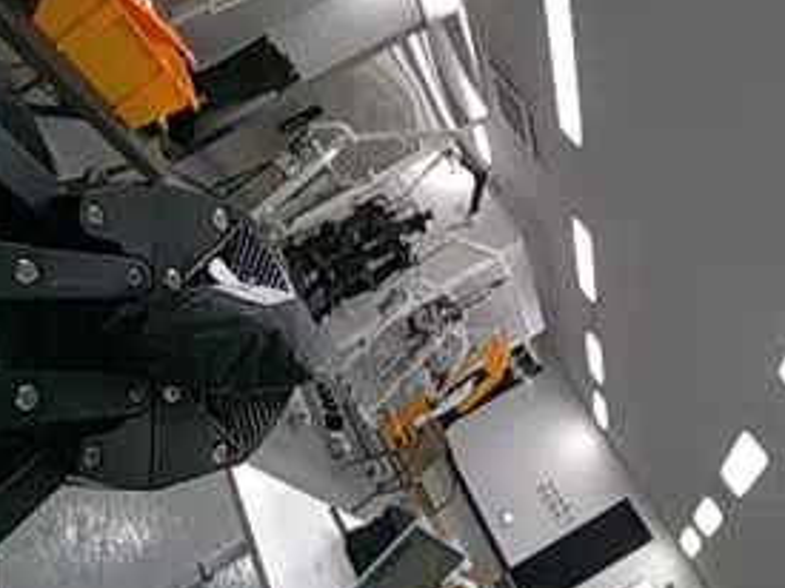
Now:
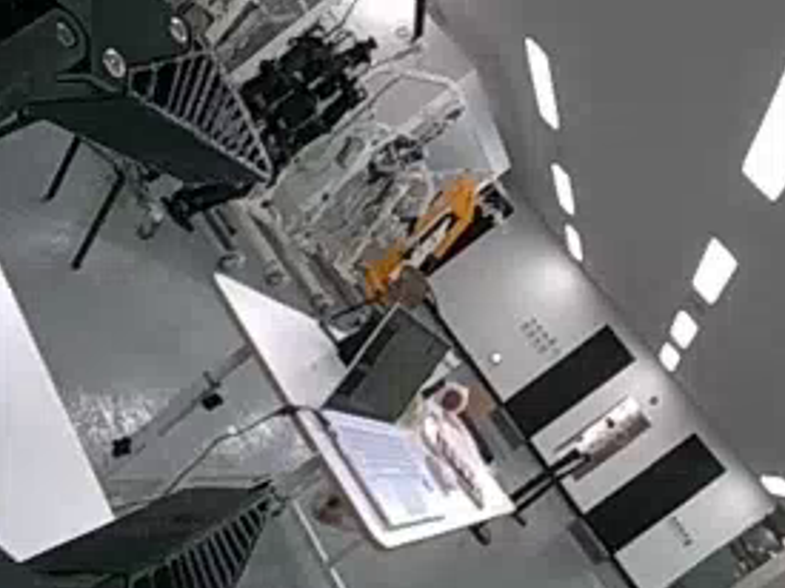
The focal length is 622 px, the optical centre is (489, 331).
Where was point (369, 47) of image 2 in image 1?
[426, 218]
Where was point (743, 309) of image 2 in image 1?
[774, 509]
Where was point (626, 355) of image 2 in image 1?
[644, 533]
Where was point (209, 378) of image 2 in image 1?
[202, 570]
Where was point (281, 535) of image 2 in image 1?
out of view
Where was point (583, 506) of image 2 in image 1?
out of view
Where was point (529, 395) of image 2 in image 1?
[538, 564]
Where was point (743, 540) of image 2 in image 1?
out of view
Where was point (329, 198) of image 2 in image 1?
[365, 344]
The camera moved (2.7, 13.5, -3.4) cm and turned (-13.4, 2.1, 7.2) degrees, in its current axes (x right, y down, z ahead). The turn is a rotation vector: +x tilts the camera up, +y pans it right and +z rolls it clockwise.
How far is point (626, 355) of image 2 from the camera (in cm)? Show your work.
Same point in image 1: (644, 533)
Lens distortion: small
Corrected for the turn = (644, 533) rotated by (13.4, -2.1, -7.2) degrees = (628, 362)
Shift in y = 362 − 355 = 7 px, too small to triangulate
Depth ≈ 864.3 cm
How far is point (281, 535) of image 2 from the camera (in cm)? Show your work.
Same point in image 1: out of view, so can't triangulate
Depth ≈ 214.1 cm
